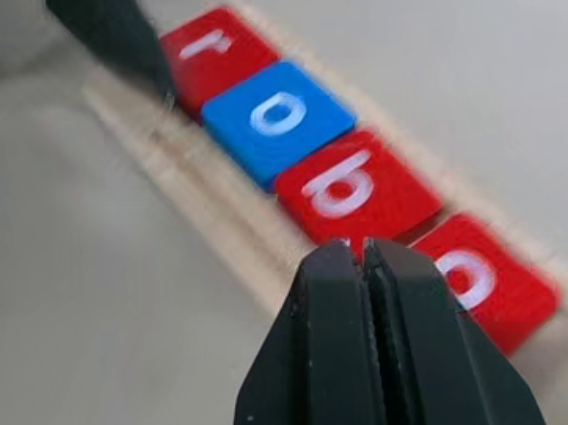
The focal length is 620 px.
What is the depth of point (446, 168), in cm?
16.1
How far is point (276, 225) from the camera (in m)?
0.153
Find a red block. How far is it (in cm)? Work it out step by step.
Pixel: (498, 289)
Edges: (445, 222), (536, 328)
Size in the image = sqrt((536 - 445)^2 + (328 - 222)^2) = 140 px
Physical size ≈ 3.0 cm
Depth = focal length * physical size / size in the image = 620 * 3.0 / 140 = 13.3 cm
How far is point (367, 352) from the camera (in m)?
0.067
